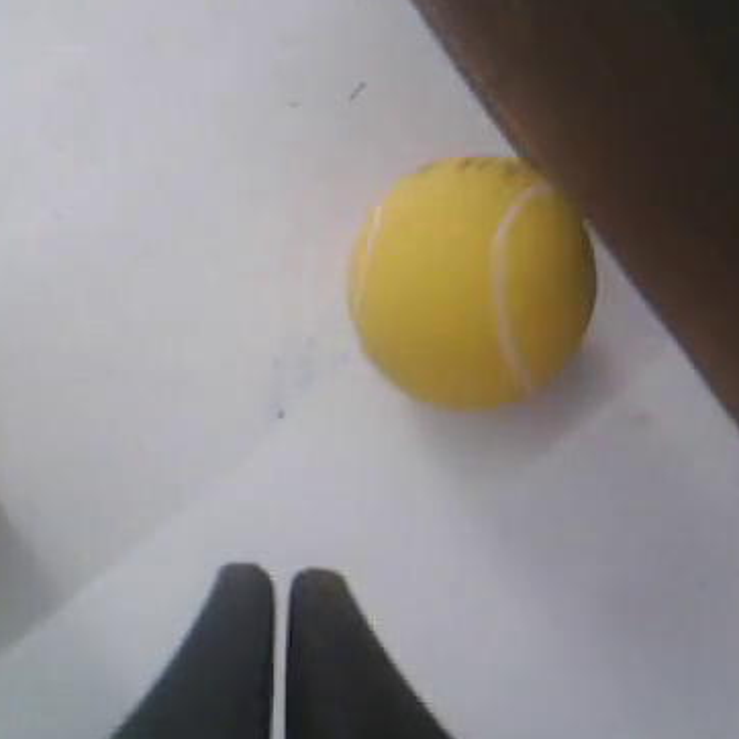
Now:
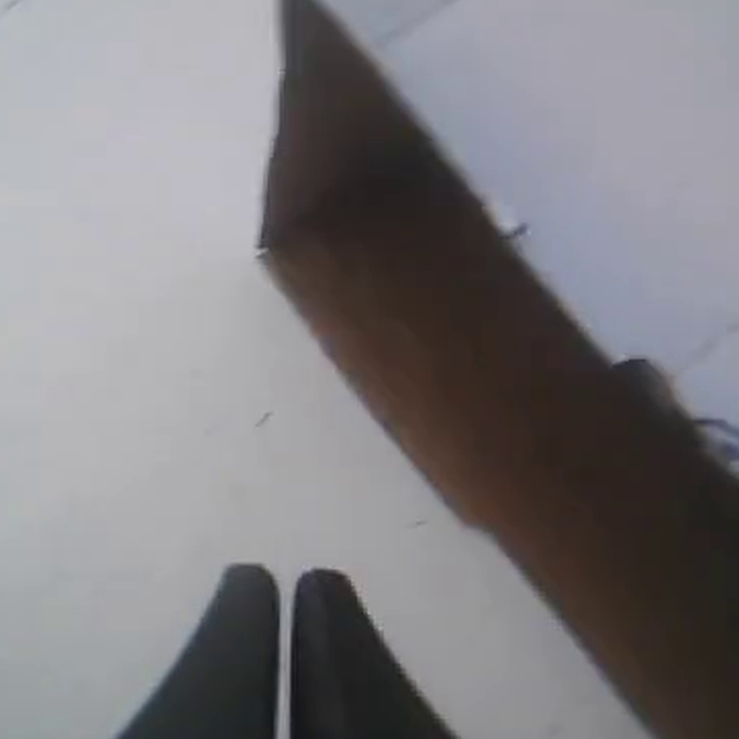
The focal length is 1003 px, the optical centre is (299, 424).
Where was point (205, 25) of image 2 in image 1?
out of view
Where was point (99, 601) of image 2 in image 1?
[174, 292]
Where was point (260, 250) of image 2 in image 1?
out of view
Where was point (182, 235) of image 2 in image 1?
out of view
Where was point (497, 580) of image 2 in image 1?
hidden
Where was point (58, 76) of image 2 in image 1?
out of view
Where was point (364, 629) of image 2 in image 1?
on the gripper
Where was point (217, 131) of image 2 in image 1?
out of view
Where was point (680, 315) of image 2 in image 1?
out of view
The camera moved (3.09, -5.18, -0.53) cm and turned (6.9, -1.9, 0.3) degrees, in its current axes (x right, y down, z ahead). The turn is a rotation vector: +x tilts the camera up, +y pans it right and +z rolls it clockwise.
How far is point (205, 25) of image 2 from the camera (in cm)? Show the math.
Same point in image 1: out of view, so can't triangulate
Depth by eye ≈ 33.0 cm
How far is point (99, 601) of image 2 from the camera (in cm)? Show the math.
Same point in image 1: (174, 292)
Lens distortion: small
With the camera's turn undone = (174, 292) rotated by (-6.9, 1.9, -0.3) degrees = (208, 414)
Disparity in y = 414 − 601 = -187 px
Pixels from centre = 414 − 424 = -10 px
Depth = (focal length × move down − pixels from centre × move ahead) / disparity = (1003 × (-5.18) − (-10) × (-0.53)) / (-187) = (-5195.54 − 5.3) / (-187) = -5200.84 / (-187) = 27.8 cm
